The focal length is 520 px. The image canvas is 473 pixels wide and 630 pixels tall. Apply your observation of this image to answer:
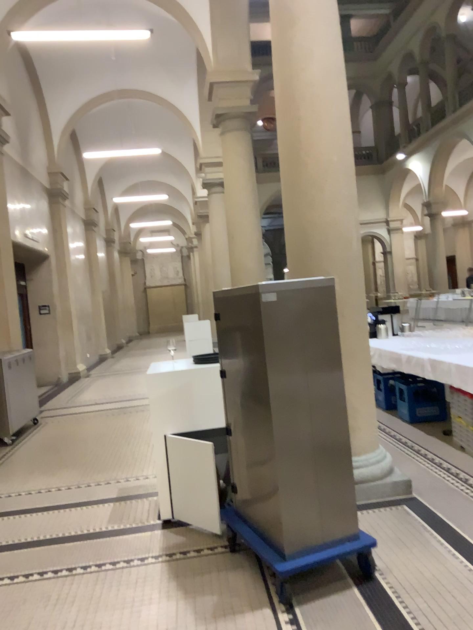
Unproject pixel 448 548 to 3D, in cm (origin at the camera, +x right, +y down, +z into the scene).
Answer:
(113, 126, 278)

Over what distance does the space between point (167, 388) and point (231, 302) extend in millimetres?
979

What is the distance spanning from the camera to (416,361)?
4.84 meters

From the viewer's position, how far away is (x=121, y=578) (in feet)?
9.08

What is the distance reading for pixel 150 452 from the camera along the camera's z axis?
4934 millimetres

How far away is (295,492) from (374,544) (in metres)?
0.75

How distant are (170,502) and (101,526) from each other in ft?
1.59

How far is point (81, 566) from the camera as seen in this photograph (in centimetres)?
294

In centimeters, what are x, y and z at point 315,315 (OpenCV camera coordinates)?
(38, 1, 251)

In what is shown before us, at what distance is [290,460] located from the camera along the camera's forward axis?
96.4 inches

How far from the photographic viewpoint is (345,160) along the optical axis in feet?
11.6

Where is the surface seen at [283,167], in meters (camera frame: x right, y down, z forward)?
(0.33, -1.04, 3.69)

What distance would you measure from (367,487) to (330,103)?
2.61 metres

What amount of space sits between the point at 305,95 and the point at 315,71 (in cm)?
18

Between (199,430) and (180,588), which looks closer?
(180,588)

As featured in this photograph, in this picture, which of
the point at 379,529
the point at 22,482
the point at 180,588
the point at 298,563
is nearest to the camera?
the point at 298,563

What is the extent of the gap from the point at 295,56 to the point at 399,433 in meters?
3.28

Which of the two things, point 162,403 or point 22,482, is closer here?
point 162,403

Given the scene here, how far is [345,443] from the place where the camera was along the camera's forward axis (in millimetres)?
2590

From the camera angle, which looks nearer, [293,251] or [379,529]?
[379,529]

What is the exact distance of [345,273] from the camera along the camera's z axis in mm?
3598

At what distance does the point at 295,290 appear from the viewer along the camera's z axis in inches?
97.8

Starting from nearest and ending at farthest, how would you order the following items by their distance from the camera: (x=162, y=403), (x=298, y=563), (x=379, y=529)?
(x=298, y=563), (x=379, y=529), (x=162, y=403)
